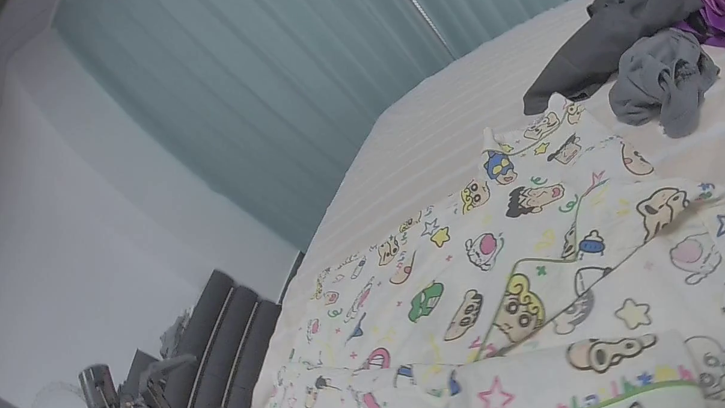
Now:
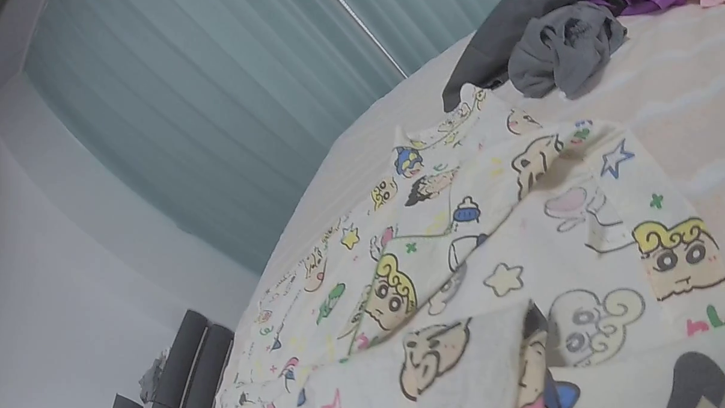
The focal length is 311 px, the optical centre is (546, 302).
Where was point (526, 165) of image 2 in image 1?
[652, 212]
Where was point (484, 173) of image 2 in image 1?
[610, 210]
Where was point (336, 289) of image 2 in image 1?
[432, 288]
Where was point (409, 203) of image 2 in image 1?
[510, 213]
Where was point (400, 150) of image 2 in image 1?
[490, 154]
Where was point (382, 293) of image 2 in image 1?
[511, 309]
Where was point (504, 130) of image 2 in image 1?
[622, 168]
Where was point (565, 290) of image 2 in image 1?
[693, 335]
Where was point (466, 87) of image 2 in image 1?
[556, 97]
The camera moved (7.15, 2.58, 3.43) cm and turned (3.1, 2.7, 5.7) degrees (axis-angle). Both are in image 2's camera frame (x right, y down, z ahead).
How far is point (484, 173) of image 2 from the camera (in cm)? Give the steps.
Match in image 1: (610, 210)
Lens distortion: too large to triangulate
Depth ≈ 19.3 cm
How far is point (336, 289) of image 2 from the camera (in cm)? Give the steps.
Match in image 1: (432, 288)
Lens distortion: too large to triangulate
Depth ≈ 26.5 cm
